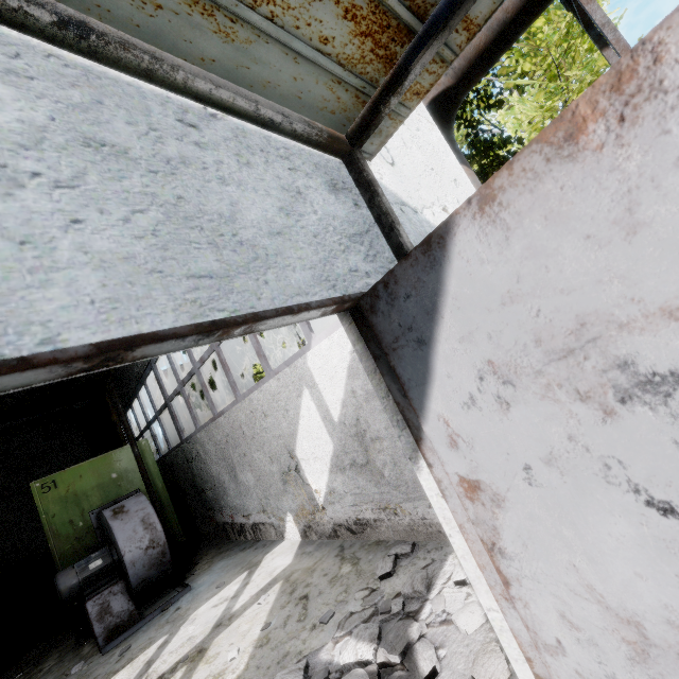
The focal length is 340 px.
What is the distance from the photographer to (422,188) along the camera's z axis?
219 centimetres

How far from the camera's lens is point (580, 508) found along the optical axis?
2.84 ft

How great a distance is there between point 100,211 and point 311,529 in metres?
5.78

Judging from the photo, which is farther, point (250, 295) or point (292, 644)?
point (292, 644)

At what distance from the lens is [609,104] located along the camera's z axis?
2.00 feet

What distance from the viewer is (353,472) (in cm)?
447

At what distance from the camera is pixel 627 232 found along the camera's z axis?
64 centimetres

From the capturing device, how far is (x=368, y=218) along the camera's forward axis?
1.63 m

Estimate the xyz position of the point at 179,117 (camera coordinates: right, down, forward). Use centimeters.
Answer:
(-54, -76, 116)

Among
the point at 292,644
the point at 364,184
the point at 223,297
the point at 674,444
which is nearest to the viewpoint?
the point at 674,444

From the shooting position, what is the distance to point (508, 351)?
89 centimetres

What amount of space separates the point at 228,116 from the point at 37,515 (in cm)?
1824

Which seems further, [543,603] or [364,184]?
[364,184]

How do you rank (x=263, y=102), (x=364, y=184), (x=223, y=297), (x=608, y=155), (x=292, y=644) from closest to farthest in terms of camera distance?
(x=608, y=155), (x=223, y=297), (x=263, y=102), (x=364, y=184), (x=292, y=644)

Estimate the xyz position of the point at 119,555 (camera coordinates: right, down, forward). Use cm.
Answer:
(-373, 366, 575)

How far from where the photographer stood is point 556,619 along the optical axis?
3.34 ft

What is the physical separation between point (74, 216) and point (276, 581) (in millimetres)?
5323

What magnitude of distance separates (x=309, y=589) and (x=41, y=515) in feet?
18.3

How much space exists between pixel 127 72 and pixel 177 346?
2.79 feet

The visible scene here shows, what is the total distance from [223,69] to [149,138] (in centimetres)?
38

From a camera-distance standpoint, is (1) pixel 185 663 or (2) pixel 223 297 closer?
(2) pixel 223 297

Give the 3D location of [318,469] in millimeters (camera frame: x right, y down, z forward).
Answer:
(-305, 1914, 5000)

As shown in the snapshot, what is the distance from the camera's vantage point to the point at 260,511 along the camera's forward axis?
6676mm
